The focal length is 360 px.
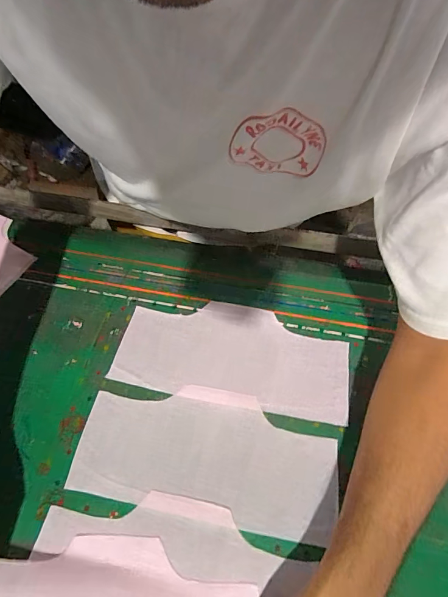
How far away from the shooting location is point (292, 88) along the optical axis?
23.6 centimetres

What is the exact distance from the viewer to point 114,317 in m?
0.510

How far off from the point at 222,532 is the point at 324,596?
0.123m

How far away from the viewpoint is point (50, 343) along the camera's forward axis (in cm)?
48.6

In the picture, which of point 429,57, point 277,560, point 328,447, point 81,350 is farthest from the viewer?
point 81,350

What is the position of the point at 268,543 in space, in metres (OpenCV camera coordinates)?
(0.046, 0.253, 0.377)

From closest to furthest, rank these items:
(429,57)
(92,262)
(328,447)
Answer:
(429,57) → (328,447) → (92,262)

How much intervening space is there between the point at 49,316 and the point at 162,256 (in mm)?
193

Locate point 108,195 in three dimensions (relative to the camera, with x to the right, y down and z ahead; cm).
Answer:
(-20.4, -18.2, 64.3)

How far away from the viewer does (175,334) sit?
19.46 inches

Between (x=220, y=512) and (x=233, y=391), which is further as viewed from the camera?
(x=233, y=391)

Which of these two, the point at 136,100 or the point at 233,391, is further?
the point at 233,391

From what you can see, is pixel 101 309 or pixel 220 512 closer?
pixel 220 512

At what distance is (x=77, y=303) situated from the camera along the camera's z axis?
20.46 inches

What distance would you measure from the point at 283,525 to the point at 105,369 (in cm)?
27.5

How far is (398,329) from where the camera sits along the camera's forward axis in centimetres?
37.1

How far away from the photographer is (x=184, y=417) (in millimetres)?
440

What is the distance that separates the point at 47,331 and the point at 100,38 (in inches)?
14.60

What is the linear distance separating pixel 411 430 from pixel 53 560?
361 millimetres

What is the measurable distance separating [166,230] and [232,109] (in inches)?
15.35

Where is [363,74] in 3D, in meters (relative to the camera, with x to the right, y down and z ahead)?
(0.082, -0.131, 0.213)

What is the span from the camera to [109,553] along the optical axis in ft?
1.187

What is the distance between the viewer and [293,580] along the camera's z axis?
1.166 ft
